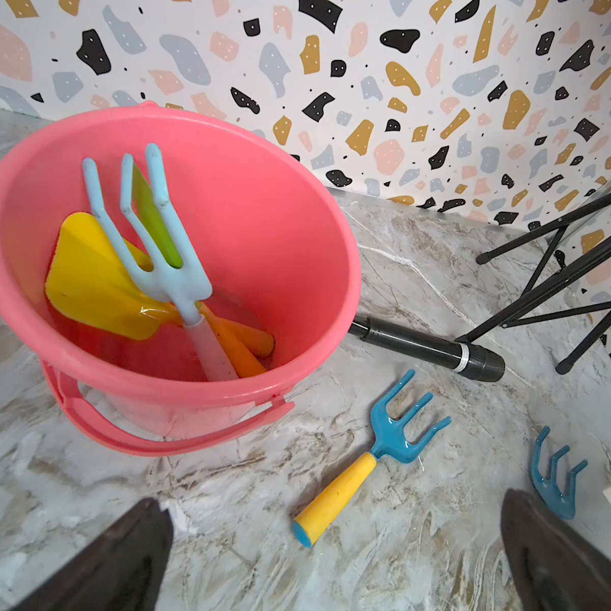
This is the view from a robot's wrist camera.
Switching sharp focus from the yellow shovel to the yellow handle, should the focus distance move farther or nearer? farther
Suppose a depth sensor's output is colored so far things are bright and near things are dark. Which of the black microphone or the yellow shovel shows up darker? the yellow shovel
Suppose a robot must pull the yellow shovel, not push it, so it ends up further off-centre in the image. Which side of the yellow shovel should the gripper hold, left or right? left
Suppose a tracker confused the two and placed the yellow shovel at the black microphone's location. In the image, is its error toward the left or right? right
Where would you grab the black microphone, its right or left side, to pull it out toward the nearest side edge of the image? right
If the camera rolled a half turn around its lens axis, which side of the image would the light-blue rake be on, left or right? right
